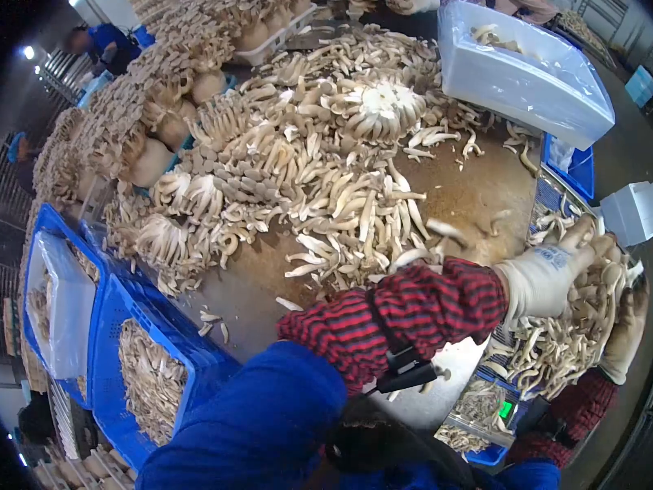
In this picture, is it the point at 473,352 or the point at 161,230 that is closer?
the point at 473,352

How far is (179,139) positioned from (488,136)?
2.708 ft

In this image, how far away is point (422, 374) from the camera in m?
0.239

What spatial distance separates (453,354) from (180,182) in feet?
2.237

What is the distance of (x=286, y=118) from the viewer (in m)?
0.468

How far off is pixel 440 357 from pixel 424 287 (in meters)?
0.287

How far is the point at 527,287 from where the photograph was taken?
0.174 metres

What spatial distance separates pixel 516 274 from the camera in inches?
7.26

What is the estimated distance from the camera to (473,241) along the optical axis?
0.447 metres

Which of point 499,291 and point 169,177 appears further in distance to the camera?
point 169,177

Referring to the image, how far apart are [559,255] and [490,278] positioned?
0.092 meters

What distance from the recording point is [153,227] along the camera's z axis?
1.685ft

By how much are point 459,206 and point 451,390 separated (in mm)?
382

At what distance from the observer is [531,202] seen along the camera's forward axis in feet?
1.449

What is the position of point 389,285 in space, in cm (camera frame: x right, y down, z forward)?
(6.6, 4.2, 25.6)

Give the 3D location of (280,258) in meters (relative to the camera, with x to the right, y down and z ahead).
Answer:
(-0.097, 0.028, 0.524)

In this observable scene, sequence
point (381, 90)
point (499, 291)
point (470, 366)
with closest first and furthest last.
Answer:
1. point (499, 291)
2. point (470, 366)
3. point (381, 90)

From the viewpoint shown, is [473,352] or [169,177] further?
[169,177]

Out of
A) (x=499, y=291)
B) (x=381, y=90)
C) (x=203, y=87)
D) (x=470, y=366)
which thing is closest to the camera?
(x=499, y=291)

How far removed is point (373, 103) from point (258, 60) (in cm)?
64.0

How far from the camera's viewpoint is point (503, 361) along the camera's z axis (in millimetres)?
467

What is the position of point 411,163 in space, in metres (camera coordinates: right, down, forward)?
(0.187, -0.186, 0.523)

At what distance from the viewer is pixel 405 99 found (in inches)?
17.11
